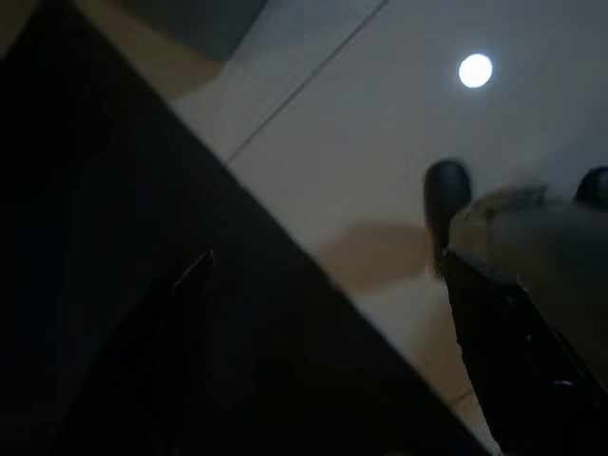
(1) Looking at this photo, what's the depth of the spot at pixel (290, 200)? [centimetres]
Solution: Approximately 62.6 centimetres.
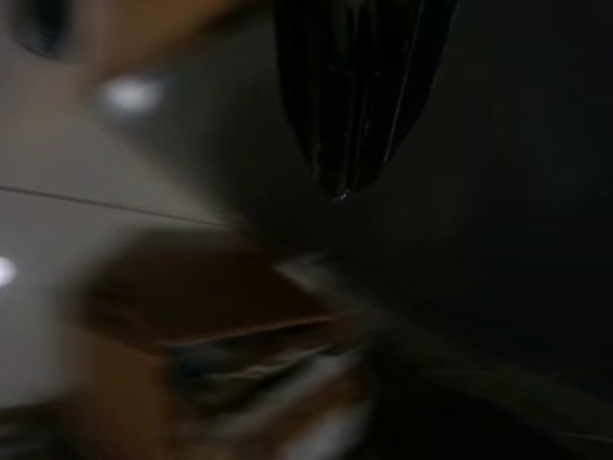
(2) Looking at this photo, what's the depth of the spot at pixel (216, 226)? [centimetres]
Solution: Approximately 85.6 centimetres.
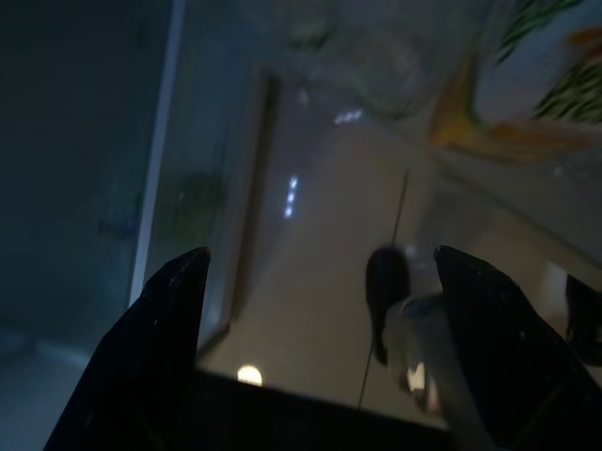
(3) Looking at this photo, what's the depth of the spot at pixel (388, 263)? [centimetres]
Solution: Approximately 62.3 centimetres.
